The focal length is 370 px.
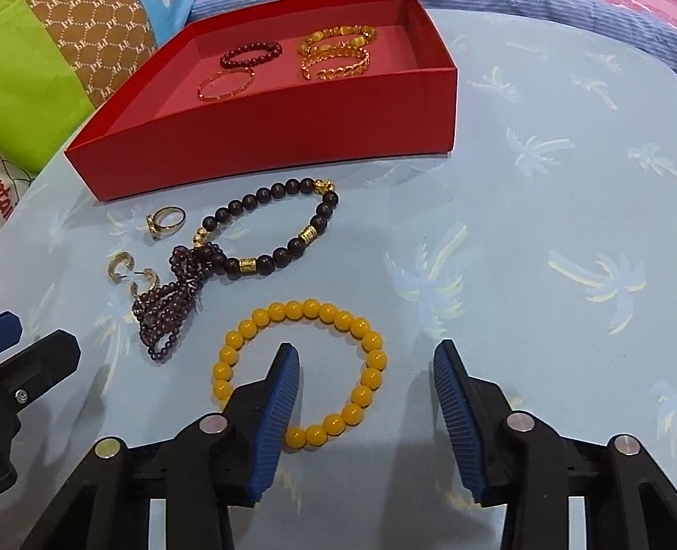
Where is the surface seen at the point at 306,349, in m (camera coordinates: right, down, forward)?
(-0.013, 0.029, 0.142)

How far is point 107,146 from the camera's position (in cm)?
18.1

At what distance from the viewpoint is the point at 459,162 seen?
7.27 inches

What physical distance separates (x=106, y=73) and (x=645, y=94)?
583 millimetres

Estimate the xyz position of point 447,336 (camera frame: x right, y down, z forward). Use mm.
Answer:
(41, 23, 134)

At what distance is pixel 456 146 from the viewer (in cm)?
19.2

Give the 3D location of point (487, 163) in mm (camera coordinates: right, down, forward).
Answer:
(80, -60, 181)

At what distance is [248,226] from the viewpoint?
0.184m

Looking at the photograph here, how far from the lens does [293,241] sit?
166 millimetres

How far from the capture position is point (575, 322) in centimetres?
12.5

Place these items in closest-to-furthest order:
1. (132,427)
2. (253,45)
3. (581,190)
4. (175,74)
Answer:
(132,427) < (581,190) < (175,74) < (253,45)

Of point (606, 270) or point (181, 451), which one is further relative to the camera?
point (606, 270)

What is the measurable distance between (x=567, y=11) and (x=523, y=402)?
18.80 inches

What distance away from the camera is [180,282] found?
159 millimetres

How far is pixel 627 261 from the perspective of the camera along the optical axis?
0.134 meters

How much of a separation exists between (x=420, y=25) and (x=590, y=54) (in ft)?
0.610

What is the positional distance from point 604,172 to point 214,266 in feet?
0.705

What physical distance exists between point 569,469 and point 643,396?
77mm

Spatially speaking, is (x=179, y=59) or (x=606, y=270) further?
(x=179, y=59)

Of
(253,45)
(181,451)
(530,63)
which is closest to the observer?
(181,451)

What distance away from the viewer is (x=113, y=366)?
15.1 centimetres

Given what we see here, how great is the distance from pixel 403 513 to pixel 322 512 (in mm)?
27

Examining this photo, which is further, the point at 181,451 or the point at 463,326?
the point at 463,326
